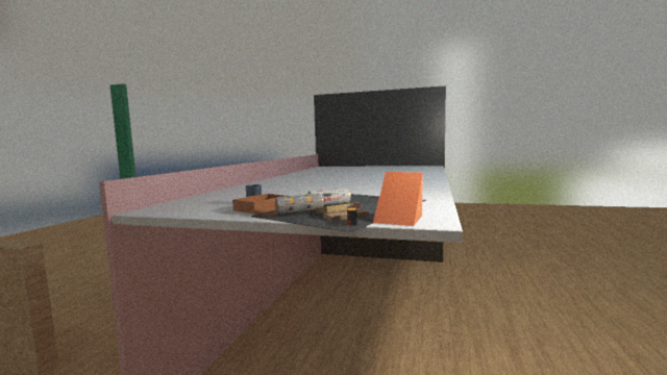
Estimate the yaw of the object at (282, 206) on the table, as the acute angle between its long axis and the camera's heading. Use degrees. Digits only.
66
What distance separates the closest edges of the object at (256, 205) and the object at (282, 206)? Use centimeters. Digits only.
5.1
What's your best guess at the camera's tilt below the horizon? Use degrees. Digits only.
8
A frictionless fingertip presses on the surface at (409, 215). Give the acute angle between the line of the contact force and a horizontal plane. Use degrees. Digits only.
44
